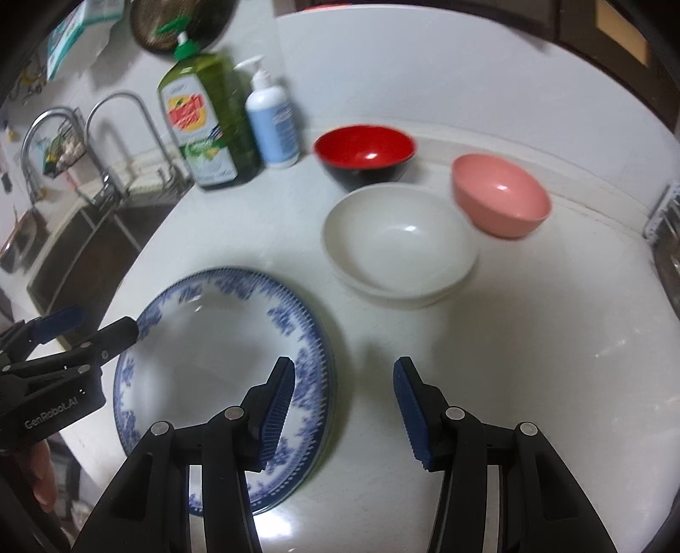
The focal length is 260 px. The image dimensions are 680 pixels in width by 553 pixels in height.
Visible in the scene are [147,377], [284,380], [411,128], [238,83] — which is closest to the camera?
[284,380]

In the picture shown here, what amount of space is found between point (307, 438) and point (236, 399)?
7.0cm

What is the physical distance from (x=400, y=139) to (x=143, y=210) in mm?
514

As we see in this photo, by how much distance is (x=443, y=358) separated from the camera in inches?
7.46

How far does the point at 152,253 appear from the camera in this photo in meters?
0.291

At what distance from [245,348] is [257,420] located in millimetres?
139

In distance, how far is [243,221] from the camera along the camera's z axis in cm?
29.7

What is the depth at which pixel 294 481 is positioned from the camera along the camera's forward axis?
129 mm

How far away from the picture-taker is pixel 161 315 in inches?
8.14

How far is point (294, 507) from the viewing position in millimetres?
136

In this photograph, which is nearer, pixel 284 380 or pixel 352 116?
pixel 284 380

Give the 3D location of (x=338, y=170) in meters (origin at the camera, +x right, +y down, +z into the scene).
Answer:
(-0.006, -0.125, 0.248)

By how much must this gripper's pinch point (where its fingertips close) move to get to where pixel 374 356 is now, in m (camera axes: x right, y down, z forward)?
(0.023, 0.012, 0.067)

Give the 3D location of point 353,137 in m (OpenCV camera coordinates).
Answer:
(0.012, -0.200, 0.296)

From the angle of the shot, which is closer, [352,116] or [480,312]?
[480,312]

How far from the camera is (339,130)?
0.944ft

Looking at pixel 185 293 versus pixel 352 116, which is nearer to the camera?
pixel 185 293

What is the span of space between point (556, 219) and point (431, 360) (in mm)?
288

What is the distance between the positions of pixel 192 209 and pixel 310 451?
359mm

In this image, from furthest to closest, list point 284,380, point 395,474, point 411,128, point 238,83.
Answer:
point 411,128, point 238,83, point 395,474, point 284,380

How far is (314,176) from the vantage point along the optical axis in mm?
336

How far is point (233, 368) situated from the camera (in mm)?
193

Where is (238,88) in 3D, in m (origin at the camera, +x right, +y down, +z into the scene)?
(-0.140, -0.272, 0.249)

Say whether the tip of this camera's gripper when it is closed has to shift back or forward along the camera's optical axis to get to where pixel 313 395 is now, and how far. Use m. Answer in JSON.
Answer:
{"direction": "forward", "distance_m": 0.031}

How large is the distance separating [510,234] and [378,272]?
149 millimetres

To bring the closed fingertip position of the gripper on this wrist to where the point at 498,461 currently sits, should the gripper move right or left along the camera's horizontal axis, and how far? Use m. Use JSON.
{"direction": "right", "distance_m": 0.049}

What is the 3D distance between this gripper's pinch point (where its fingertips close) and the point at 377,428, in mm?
74
